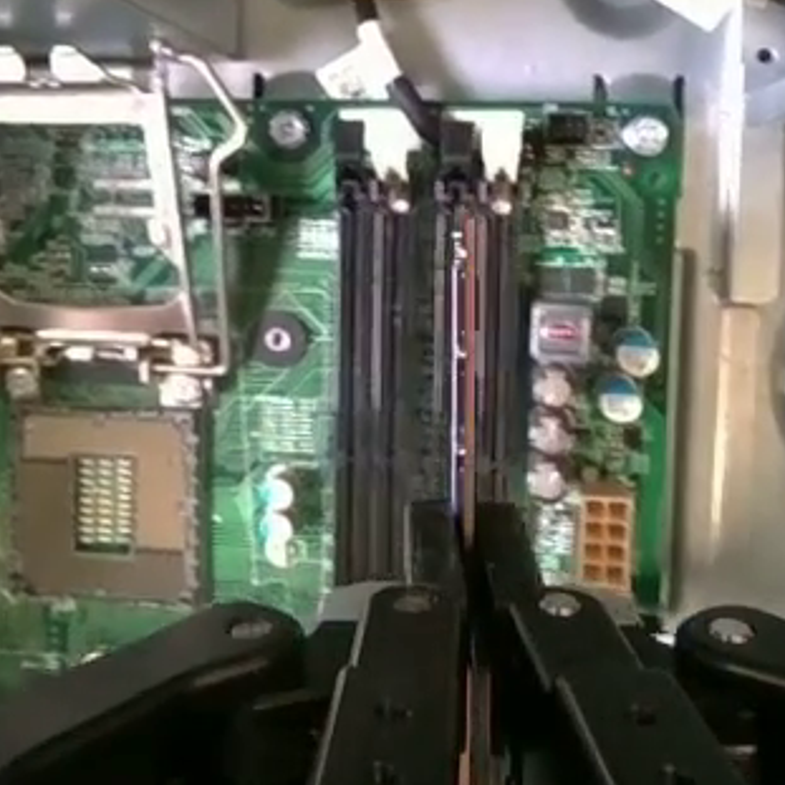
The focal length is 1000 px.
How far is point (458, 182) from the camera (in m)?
0.19
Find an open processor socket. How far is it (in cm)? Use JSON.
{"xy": [102, 501], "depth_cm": 21.3}
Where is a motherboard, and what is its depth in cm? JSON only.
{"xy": [92, 278], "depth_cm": 21.0}
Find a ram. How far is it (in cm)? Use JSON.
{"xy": [463, 402], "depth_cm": 19.5}
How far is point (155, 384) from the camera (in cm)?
20.9
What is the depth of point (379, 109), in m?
0.20
